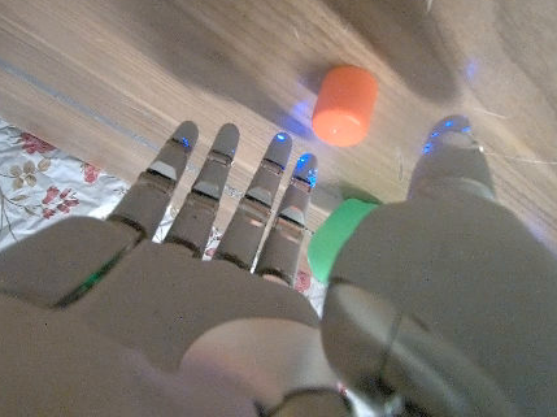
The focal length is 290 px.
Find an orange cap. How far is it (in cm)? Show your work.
Location: (343, 105)
Opposite edges: (317, 97), (372, 114)
Size in the image = √((372 - 317)² + (114 - 97)²) = 58 px
Actual size ≈ 2.6 cm
Depth = focal length · actual size / size in the image = 290 · 2.6 / 58 = 13.0 cm
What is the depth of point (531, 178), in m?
0.154
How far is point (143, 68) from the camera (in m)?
0.201
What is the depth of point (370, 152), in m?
0.187
